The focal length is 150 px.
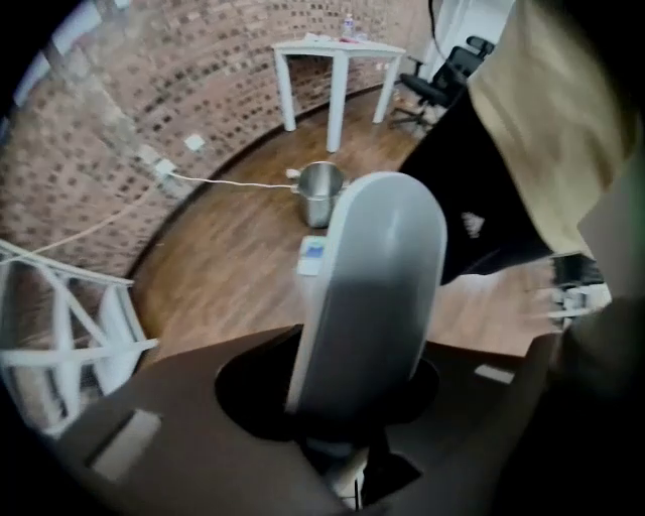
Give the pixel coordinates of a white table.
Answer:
[337,50]

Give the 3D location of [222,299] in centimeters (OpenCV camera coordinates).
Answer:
(-62.6, 28.5, 79.5)

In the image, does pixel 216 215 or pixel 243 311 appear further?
pixel 216 215

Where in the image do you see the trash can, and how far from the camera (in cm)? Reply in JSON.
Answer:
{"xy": [319, 191], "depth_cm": 85.3}

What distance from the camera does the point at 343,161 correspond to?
42.66 inches

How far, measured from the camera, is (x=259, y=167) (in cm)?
110.9

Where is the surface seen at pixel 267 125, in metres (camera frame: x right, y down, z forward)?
(-0.473, -1.029, 0.976)

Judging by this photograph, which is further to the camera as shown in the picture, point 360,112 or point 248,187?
point 360,112

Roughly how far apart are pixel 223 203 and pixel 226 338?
3.123 feet

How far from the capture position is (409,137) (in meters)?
1.192

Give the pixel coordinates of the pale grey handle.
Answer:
(374, 292)

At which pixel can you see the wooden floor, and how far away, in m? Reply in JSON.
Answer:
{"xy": [232, 262], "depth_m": 0.869}

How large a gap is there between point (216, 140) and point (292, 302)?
1166 millimetres

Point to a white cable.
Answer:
(232, 182)

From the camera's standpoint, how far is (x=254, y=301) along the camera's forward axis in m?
0.791

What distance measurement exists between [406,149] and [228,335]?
6.395 feet

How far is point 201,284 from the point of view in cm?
82.7

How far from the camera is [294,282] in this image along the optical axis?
0.823 metres

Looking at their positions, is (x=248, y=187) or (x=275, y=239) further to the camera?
(x=248, y=187)

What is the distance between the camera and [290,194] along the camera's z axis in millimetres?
1010

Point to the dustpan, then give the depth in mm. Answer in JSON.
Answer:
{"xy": [313, 253], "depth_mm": 872}

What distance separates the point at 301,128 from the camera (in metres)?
1.260

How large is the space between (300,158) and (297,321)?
3.890 feet
